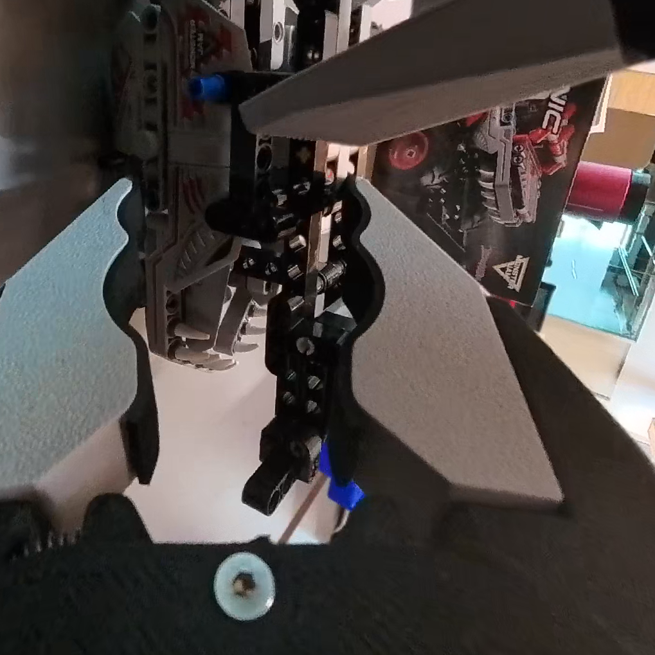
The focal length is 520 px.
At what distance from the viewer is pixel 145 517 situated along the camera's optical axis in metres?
0.262

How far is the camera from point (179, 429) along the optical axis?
0.264 meters

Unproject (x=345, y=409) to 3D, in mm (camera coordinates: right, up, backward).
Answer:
(1, -10, -78)

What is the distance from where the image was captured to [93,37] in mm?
128

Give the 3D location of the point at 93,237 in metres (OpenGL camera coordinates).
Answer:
(-0.047, 0.018, -0.096)

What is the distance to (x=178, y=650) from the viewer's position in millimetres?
50

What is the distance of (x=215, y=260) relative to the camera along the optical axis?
0.450ft

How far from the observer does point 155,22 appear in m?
0.120

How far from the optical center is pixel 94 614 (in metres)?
0.051

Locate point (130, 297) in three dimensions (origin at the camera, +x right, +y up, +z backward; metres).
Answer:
(-0.042, 0.007, -0.104)

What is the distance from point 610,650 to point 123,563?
4.6cm

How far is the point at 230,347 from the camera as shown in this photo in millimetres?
153

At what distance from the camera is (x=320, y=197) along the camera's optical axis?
0.131 m

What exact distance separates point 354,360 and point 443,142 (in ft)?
1.167
